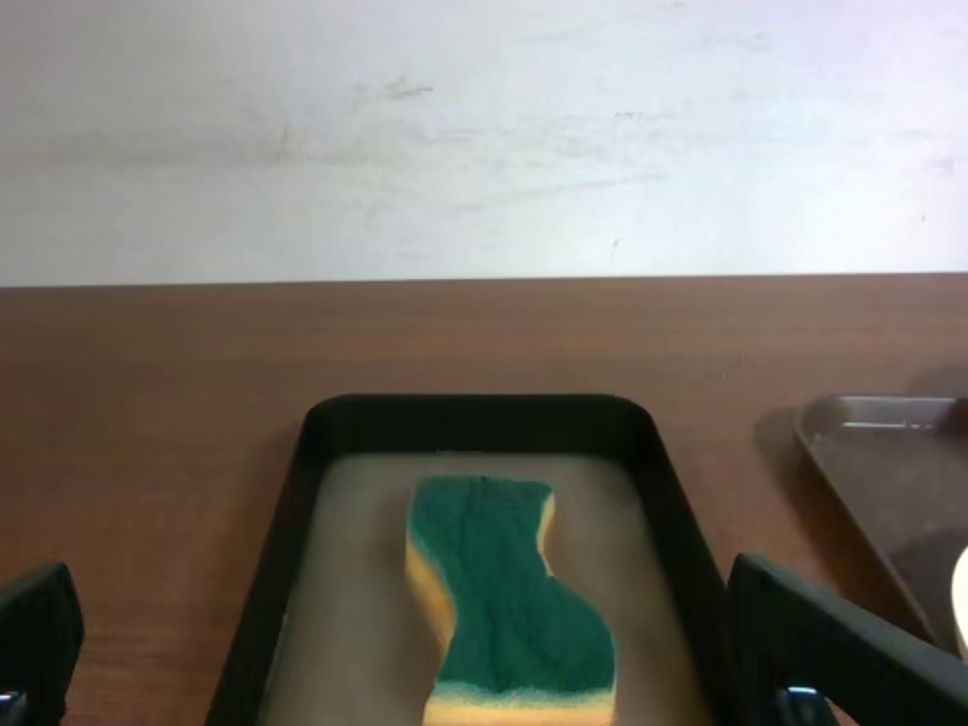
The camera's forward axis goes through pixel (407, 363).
What is the vector from the point where the gripper's fingertips close together to the sponge? Camera axes: x right, y down, z forward. Unit: cm.
(4.7, 7.1, 15.0)
